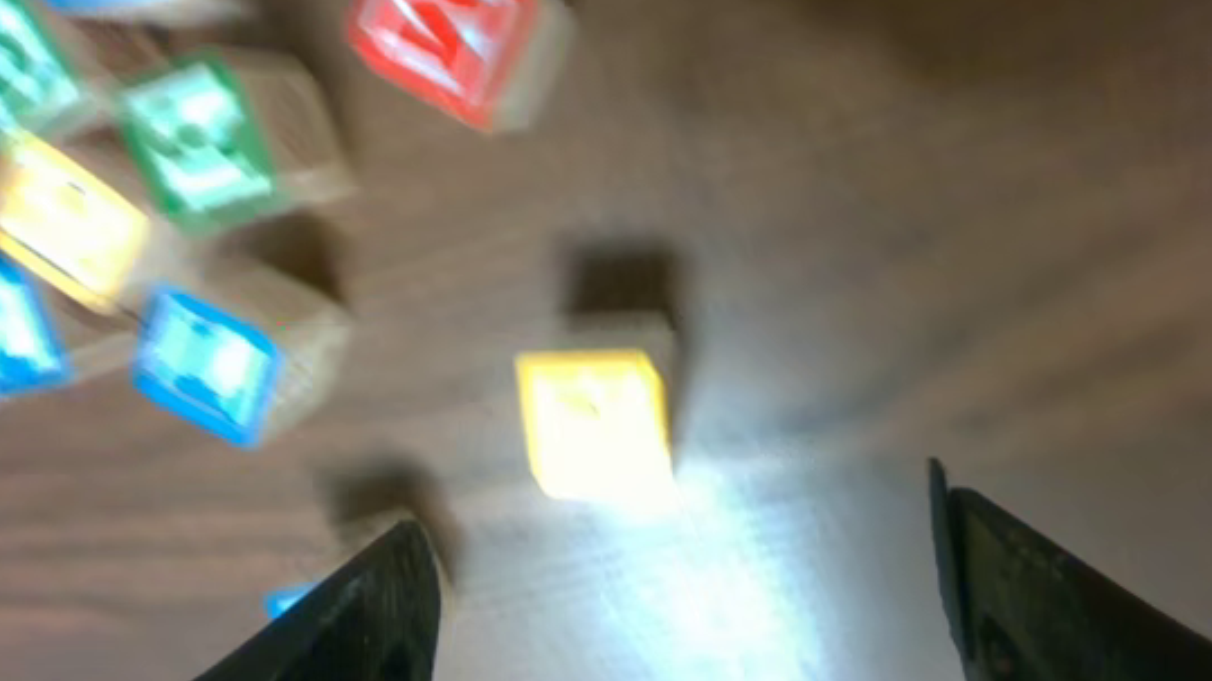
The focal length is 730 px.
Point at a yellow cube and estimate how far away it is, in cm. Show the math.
Location: (590, 392)
Edge pixels: (589, 350), (600, 500)
Size in the image = √((600 - 589)² + (500 - 350)²) = 150 px
Actual size ≈ 3.4 cm
Depth = focal length · actual size / size in the image = 730 · 3.4 / 150 = 16.5 cm
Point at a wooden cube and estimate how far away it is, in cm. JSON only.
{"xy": [459, 30], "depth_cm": 14.3}
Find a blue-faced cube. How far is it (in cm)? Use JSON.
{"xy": [10, 356], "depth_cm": 17.7}
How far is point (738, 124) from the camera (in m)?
0.169
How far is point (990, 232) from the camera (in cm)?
16.7
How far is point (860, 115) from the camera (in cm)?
16.5
